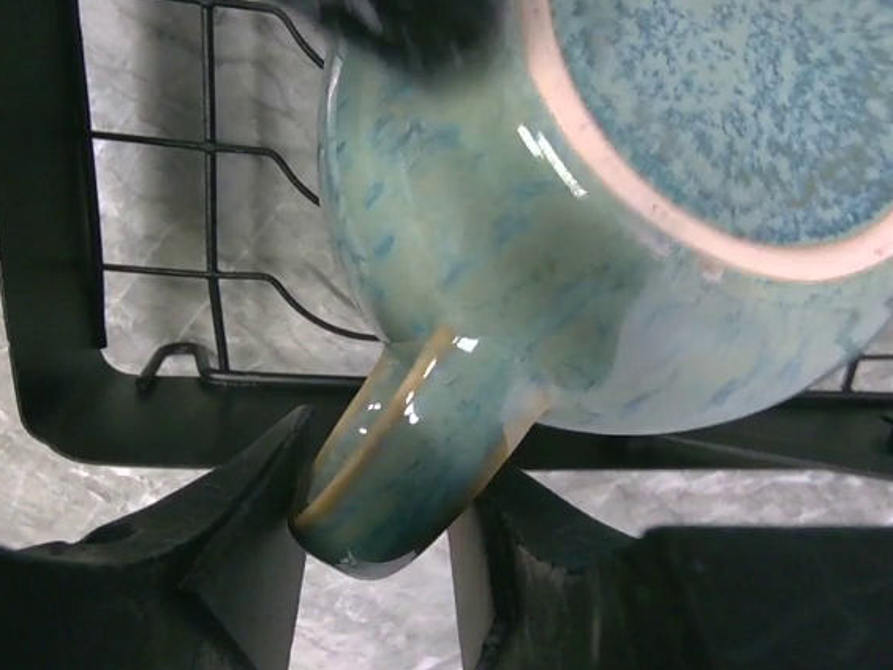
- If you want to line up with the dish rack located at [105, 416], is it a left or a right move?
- Left.
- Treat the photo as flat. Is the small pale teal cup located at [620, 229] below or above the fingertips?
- Above.
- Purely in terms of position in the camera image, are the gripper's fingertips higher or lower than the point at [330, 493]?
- Higher.
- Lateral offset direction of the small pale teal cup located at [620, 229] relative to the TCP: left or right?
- Right.
